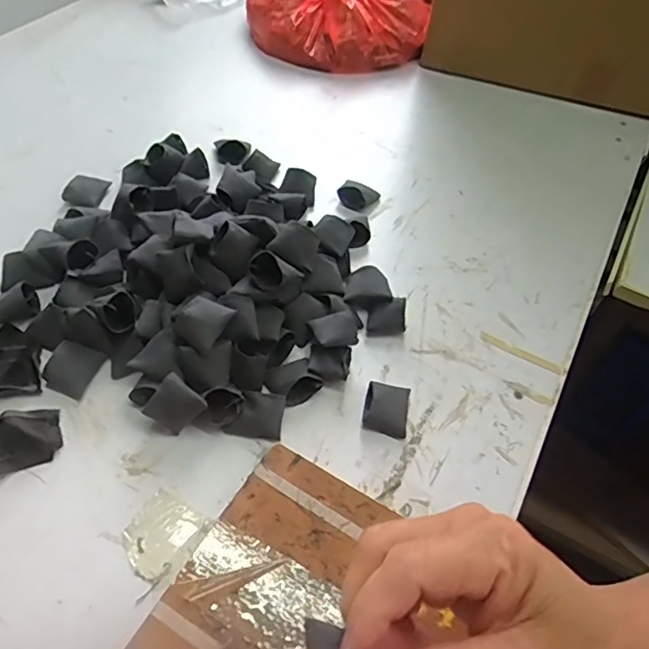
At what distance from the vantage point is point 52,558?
373 millimetres

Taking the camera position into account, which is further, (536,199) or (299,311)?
(536,199)

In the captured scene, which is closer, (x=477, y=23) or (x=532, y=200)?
(x=532, y=200)

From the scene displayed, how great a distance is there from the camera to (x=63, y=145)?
64.8 centimetres

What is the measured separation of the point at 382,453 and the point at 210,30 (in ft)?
2.319

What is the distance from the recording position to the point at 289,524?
385 millimetres

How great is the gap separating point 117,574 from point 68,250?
27.8 cm

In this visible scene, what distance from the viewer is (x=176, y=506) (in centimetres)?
40.0

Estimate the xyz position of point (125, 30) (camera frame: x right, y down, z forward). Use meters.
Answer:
(-0.298, -0.442, 0.834)

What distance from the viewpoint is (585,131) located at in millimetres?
731

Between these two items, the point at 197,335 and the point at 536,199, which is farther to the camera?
the point at 536,199

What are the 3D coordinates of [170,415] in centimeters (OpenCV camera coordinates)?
(-11.6, 6.8, 41.6)

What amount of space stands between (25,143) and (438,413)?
557mm

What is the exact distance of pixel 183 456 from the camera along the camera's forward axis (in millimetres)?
426

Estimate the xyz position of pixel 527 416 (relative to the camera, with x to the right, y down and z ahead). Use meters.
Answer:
(0.171, 0.077, 0.468)

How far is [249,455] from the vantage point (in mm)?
427

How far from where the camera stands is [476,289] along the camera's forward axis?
55.1 cm

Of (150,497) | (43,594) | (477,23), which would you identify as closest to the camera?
(43,594)

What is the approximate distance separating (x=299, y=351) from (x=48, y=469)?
0.216 meters

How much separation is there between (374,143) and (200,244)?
0.316 meters

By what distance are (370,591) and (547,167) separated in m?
0.660

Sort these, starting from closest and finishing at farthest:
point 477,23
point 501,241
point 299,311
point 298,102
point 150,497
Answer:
point 150,497 < point 299,311 < point 501,241 < point 298,102 < point 477,23

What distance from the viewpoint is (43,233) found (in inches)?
20.28
